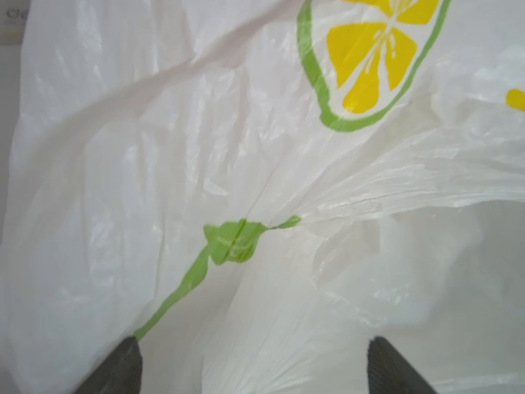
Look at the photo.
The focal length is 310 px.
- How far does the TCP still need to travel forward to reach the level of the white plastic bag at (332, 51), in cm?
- About 3.3 cm, forward only.
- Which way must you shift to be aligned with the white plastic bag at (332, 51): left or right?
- Right for the white plastic bag at (332, 51).
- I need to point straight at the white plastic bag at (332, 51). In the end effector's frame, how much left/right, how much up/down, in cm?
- You'd move 2.8 cm right and 7.6 cm up.
